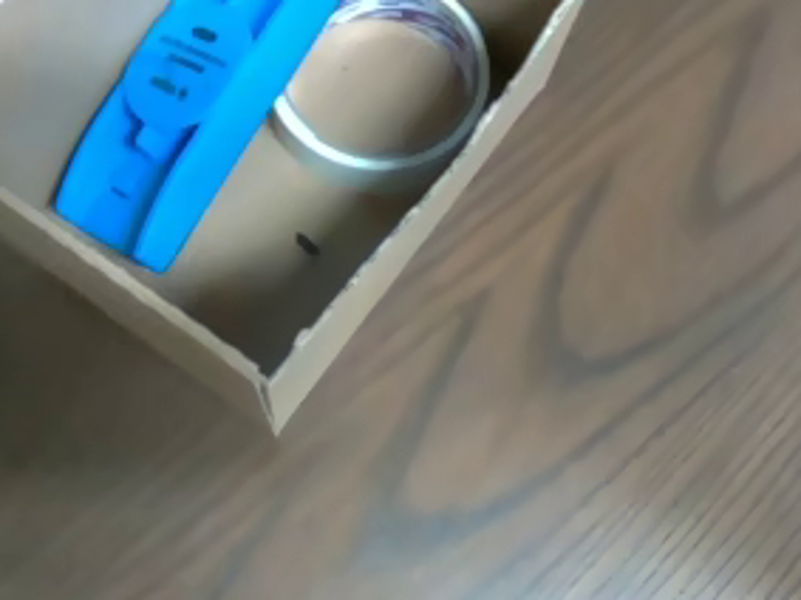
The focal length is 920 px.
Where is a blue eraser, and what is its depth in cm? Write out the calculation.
Location: (210, 69)
Edges: (146, 40), (264, 117)
Size in pixels = sqrt((264 - 146)**2 + (117 - 40)**2) = 141 px
Real size ~ 5.1 cm
Depth = focal length * real size / size in pixels = 920 * 5.1 / 141 = 33.3 cm
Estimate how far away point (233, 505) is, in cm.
35.0
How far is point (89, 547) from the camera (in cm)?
34.2
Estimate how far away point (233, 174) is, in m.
0.377
